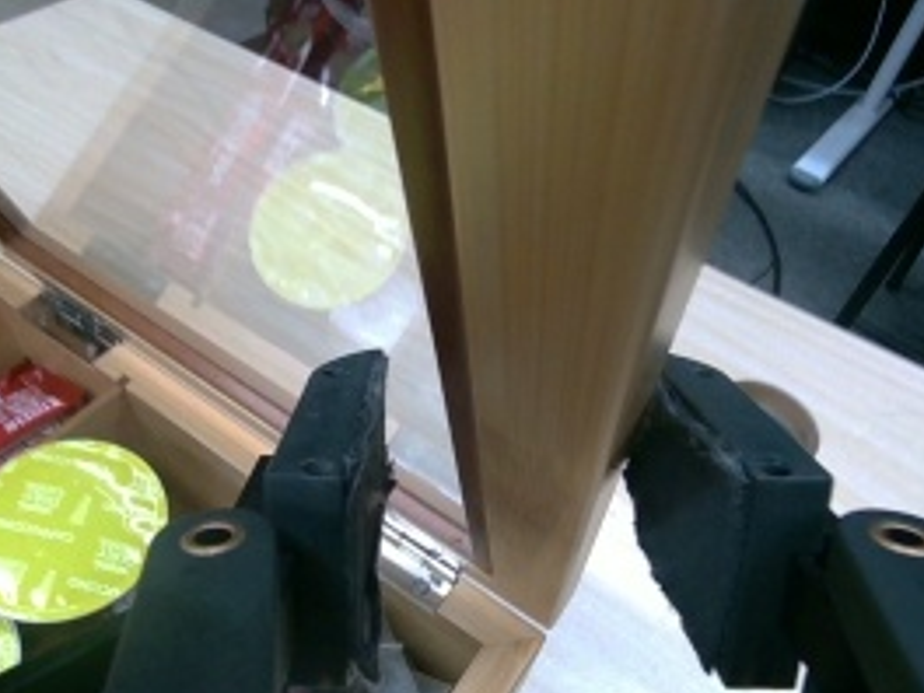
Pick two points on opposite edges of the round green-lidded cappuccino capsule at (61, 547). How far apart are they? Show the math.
Real span ≈ 5.1 cm
Opposite edges: (61, 442), (61, 621)
Span in pixels = 621 − 442 = 179 px
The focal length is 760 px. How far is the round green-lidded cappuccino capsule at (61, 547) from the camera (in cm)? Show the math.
Depth = focal length × real span ÷ span in pixels = 760 × 5.1 ÷ 179 = 21.7 cm
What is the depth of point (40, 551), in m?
0.201
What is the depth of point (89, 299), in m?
0.258
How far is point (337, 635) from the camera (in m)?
0.071
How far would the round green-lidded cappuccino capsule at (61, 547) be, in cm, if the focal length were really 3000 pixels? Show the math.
Depth = focal length × real span ÷ span in pixels = 3000 × 5.1 ÷ 179 = 85.5 cm
